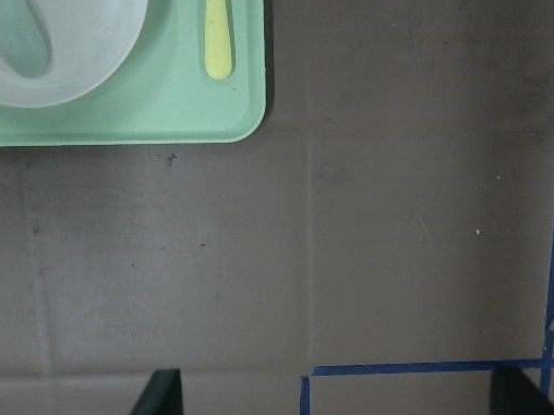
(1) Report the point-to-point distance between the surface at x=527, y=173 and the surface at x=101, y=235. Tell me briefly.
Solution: Straight line: 15.4 in.
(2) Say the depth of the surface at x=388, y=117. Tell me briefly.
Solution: About 17.4 in.
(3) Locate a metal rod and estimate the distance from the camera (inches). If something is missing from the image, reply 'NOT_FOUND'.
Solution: NOT_FOUND
